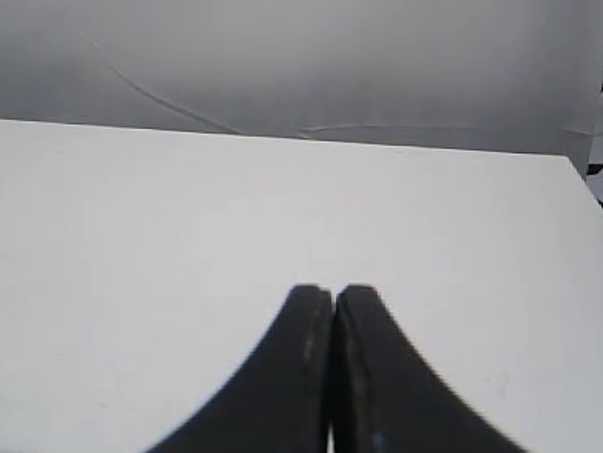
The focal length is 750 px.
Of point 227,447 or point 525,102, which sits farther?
point 525,102

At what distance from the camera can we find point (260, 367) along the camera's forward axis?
0.090 m

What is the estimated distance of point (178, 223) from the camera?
0.577m

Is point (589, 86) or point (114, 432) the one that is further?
point (589, 86)

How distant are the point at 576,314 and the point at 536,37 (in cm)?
39.9

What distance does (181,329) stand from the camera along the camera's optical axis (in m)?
0.464

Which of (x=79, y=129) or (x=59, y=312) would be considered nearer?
(x=59, y=312)

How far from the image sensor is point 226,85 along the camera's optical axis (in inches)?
32.54

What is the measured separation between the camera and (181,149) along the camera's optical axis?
696 millimetres

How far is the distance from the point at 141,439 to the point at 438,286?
0.747 ft

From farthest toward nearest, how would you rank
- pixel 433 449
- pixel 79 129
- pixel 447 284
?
pixel 79 129 > pixel 447 284 > pixel 433 449

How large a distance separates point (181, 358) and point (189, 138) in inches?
12.82

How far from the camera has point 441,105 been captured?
2.729 feet

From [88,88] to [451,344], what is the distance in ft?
1.774

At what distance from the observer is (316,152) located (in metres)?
0.712

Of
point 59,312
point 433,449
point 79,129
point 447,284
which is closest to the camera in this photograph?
point 433,449

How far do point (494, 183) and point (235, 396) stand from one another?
2.038 ft

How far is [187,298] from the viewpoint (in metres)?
0.492

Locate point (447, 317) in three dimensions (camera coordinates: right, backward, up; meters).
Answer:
(0.094, -0.489, -0.058)

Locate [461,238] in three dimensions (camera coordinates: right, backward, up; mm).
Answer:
(123, -581, -9)

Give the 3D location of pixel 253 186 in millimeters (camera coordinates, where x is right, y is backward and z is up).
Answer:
(-40, -639, 34)

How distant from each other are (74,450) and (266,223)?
24.8 centimetres

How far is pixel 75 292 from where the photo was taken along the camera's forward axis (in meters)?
0.492
